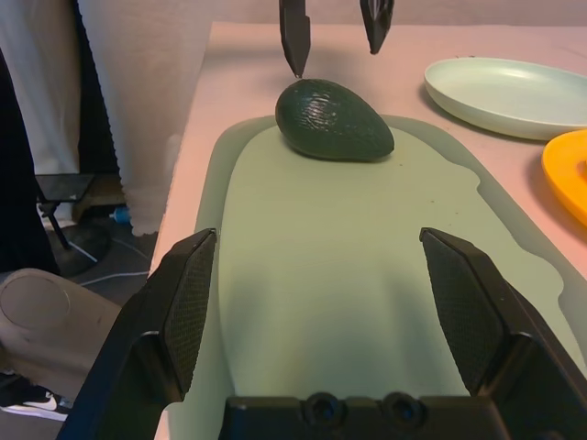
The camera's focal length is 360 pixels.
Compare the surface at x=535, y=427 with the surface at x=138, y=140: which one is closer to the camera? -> surface at x=535, y=427
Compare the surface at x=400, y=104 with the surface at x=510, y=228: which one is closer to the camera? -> surface at x=510, y=228
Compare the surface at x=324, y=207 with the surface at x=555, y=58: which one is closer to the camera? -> surface at x=324, y=207
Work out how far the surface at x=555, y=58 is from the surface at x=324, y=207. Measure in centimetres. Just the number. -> 54.2
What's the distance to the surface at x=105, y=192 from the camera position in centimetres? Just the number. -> 124.3
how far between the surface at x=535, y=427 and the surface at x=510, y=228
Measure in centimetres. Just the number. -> 19.9
